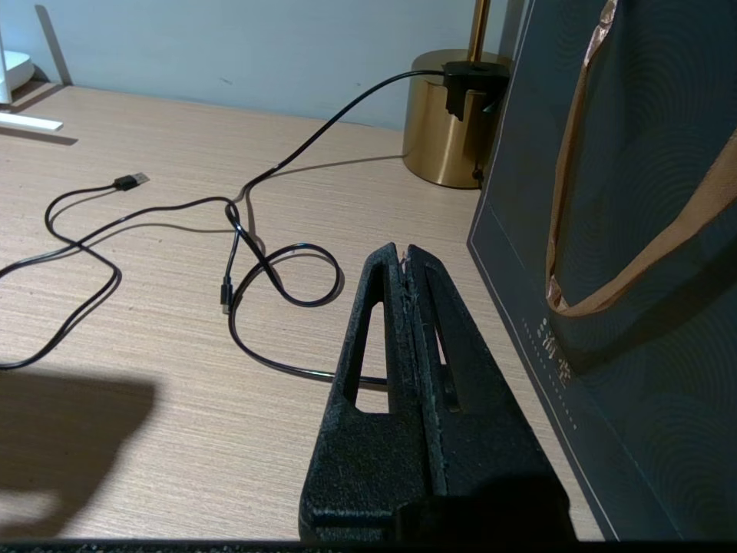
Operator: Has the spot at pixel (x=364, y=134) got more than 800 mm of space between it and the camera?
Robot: no
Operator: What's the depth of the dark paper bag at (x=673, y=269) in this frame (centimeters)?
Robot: 21.8
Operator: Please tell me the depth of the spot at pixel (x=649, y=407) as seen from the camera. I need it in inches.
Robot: 9.3
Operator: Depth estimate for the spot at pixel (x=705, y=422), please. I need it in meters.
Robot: 0.206
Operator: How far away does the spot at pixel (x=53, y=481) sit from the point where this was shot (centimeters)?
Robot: 26.7
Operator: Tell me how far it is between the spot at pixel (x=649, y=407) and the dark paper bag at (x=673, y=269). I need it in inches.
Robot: 2.7
